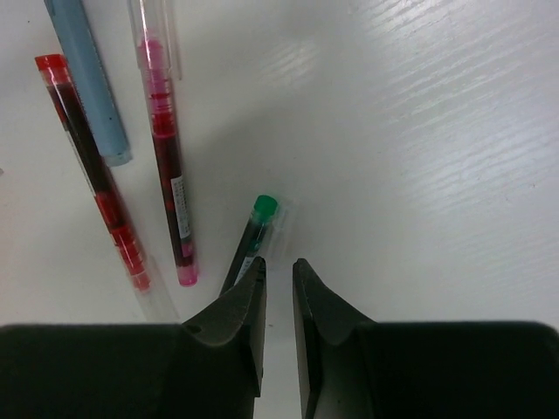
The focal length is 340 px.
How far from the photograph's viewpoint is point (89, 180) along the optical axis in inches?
5.96

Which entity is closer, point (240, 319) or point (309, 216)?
point (240, 319)

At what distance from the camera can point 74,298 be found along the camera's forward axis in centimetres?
19.6

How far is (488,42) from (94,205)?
0.177 meters

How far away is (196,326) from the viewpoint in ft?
0.250

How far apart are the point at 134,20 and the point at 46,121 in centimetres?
6.2

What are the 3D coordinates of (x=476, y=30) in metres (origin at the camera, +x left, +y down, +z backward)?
(-0.065, -0.061, -0.115)

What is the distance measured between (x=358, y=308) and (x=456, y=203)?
0.070m

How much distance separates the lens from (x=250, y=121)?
0.138 metres

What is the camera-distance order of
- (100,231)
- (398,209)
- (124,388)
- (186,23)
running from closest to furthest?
1. (124,388)
2. (186,23)
3. (398,209)
4. (100,231)

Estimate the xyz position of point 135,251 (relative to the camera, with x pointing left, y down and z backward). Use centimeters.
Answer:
(7.4, 2.0, -17.0)

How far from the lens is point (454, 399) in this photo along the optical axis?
0.098 ft

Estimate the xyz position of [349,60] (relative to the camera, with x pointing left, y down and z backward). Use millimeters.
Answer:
(-24, -55, -124)

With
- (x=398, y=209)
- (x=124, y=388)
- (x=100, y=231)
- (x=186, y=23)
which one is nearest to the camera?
(x=124, y=388)

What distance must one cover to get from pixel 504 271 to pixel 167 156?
0.157 metres

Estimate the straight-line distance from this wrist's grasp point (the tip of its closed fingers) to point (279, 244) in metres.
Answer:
0.016

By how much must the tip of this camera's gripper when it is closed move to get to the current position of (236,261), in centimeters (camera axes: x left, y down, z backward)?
(2.1, 0.1, -1.8)

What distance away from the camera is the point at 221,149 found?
144mm

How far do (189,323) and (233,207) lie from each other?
8.1 centimetres

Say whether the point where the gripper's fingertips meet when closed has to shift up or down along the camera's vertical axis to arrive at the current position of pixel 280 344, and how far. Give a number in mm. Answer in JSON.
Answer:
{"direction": "down", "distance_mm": 51}

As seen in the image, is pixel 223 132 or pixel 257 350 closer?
pixel 257 350

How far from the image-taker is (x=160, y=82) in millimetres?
131

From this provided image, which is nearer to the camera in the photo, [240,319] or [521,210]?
[240,319]

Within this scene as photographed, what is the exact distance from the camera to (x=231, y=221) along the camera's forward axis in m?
0.160

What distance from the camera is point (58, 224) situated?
173mm

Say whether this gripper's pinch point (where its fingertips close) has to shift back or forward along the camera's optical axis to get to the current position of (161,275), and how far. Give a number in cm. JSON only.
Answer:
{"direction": "forward", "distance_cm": 3.1}

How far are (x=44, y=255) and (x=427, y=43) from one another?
8.18 inches
